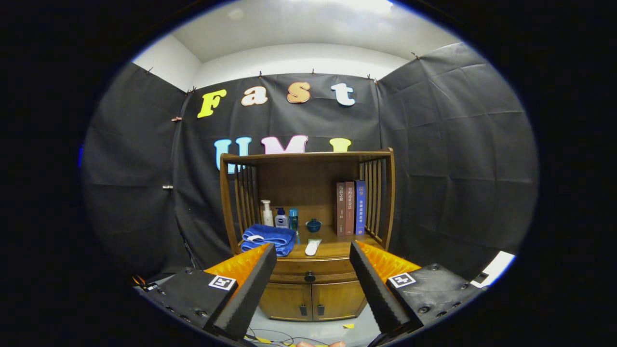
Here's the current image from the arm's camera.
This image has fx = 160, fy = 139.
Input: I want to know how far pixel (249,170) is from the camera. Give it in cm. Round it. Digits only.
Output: 69
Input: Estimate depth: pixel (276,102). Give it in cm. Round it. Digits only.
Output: 113
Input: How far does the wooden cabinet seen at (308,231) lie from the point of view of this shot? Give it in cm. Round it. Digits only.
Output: 71
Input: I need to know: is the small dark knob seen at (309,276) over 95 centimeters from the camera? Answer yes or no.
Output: no
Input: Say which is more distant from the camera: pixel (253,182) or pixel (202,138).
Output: pixel (202,138)
